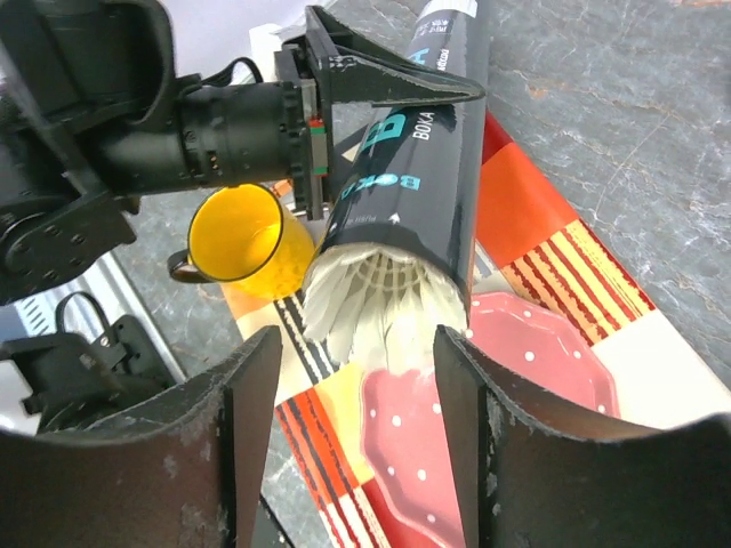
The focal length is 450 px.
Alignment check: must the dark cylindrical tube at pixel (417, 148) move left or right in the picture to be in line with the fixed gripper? left
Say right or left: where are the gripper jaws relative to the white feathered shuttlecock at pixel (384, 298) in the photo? left
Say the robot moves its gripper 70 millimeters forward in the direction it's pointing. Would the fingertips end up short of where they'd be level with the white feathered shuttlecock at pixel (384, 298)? no
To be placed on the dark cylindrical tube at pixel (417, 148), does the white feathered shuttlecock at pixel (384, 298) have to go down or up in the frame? up
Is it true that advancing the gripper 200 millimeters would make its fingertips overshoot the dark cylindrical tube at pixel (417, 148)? yes
